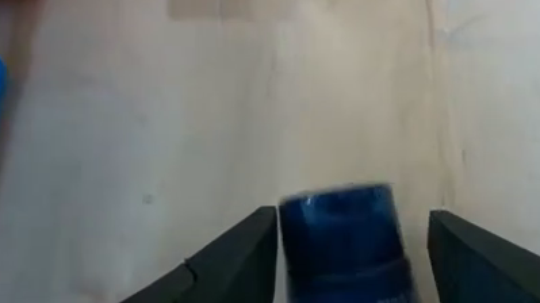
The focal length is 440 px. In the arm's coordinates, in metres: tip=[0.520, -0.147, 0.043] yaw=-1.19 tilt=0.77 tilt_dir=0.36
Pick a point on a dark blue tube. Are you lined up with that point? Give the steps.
Dark blue tube: pixel (343, 275)
Spot straight below the gripper: (354, 226)
Error right in the picture: about -0.004 m
Error up in the picture: about -0.013 m
Picture right, in the arm's axes = (cos(yaw), sin(yaw)) = (cos(-1.19), sin(-1.19)) = (0.372, -0.928)
Picture up, in the arm's axes = (-sin(yaw), cos(yaw)) = (0.928, 0.372)
Move = error right * picture right + error up * picture up = -0.004 * (0.372, -0.928) + (-0.013) * (0.928, 0.372) = (-0.014, -0.001) m
New position = tip + move = (0.520, -0.147) + (-0.014, -0.001) = (0.506, -0.148) m
Length of the move = sqrt((-0.014)^2 + (-0.001)^2) = 0.014 m
Lined up (within 0.02 m)? 0.014 < 0.02, so yes
